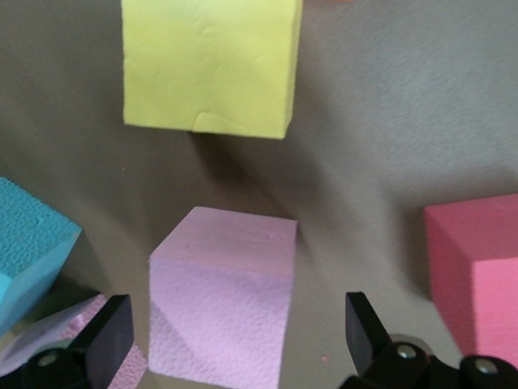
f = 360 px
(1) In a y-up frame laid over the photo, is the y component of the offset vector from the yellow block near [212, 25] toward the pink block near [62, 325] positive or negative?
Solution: negative
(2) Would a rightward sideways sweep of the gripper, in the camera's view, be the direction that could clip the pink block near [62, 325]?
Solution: no
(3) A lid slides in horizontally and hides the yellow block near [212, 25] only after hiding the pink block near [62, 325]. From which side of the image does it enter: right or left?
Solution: left
